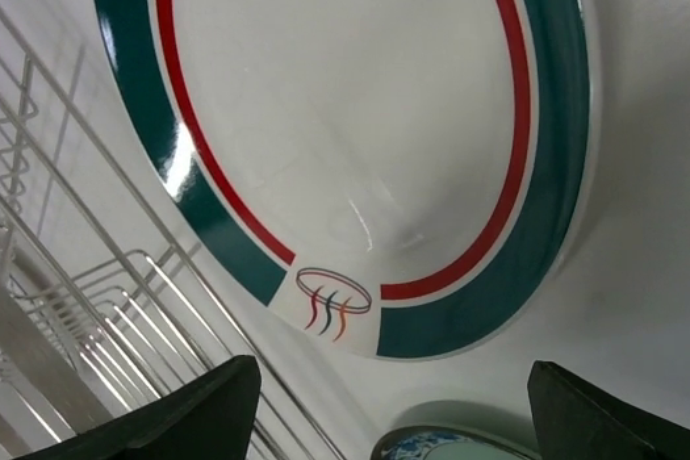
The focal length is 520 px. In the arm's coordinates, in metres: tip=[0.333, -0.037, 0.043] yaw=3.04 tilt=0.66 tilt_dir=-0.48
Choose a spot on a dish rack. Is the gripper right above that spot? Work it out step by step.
Dish rack: pixel (134, 317)
Spot straight below the gripper: (467, 298)
Offset right in the picture: about -0.290 m
Offset up in the picture: about -0.145 m
Picture right, in the arm's axes = (cos(yaw), sin(yaw)) = (cos(3.04), sin(3.04)) = (-0.995, 0.101)
Picture up, in the arm's axes = (-sin(yaw), cos(yaw)) = (-0.101, -0.995)
Move = offset right * picture right + offset up * picture up = -0.290 * (-0.995, 0.101) + (-0.145) * (-0.101, -0.995) = (0.303, 0.115) m
Target = tip + move = (0.333, -0.037) + (0.303, 0.115) = (0.636, 0.078) m
Length of the move = sqrt(0.303^2 + 0.115^2) = 0.324 m
Lined up (within 0.02 m)? 0.324 >= 0.02, so no
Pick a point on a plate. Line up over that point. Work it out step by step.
Plate: pixel (371, 143)
Spot straight below the gripper: (467, 298)
Offset right in the picture: about -0.047 m
Offset up in the picture: about 0.041 m
Picture right, in the arm's axes = (cos(yaw), sin(yaw)) = (cos(3.04), sin(3.04)) = (-0.995, 0.101)
Picture up, in the arm's axes = (-sin(yaw), cos(yaw)) = (-0.101, -0.995)
Move = offset right * picture right + offset up * picture up = -0.047 * (-0.995, 0.101) + 0.041 * (-0.101, -0.995) = (0.043, -0.046) m
Target = tip + move = (0.333, -0.037) + (0.043, -0.046) = (0.376, -0.083) m
Length of the move = sqrt(0.043^2 + (-0.046)^2) = 0.063 m
Lined up before the move (within 0.02 m)? 0.063 >= 0.02, so no
